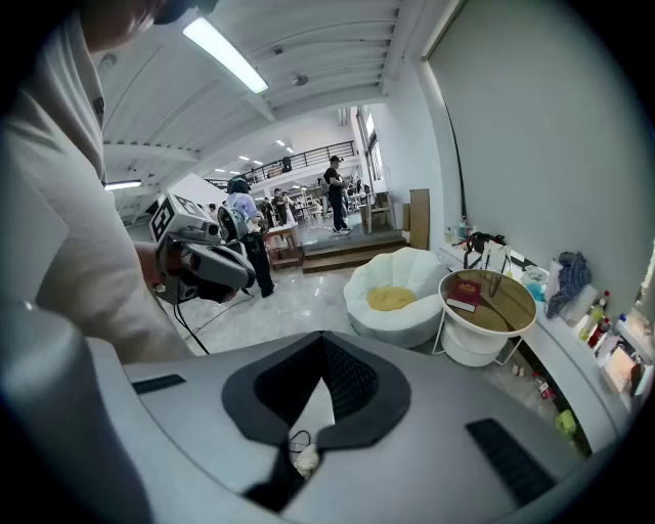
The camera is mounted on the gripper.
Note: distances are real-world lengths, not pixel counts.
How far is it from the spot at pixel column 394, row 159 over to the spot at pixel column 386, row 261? 8.0 feet
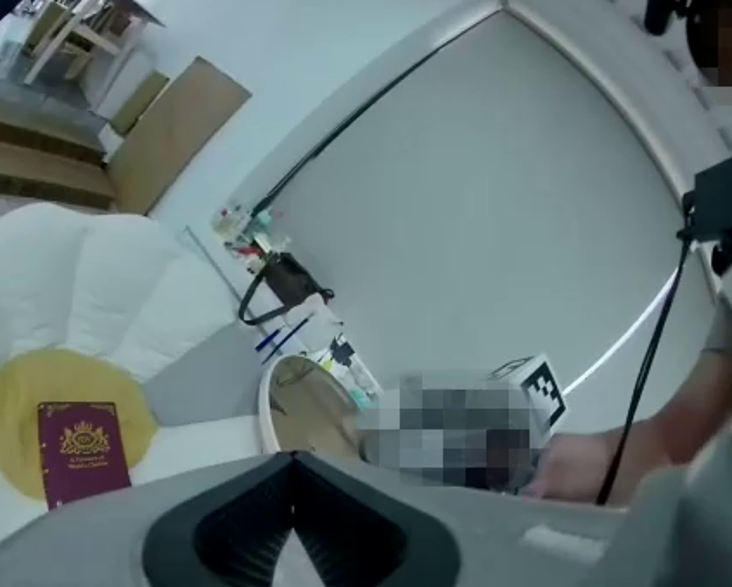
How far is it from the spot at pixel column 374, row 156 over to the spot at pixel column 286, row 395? 4.1 feet
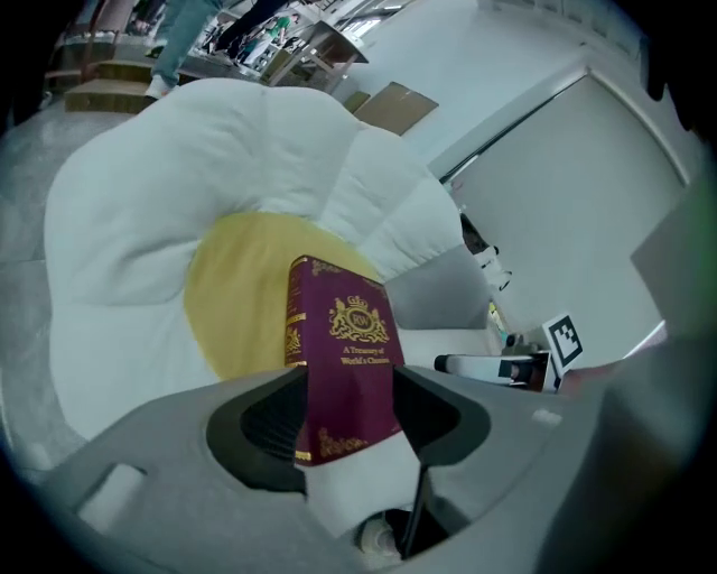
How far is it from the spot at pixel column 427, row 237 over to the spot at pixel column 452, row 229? 0.3 feet
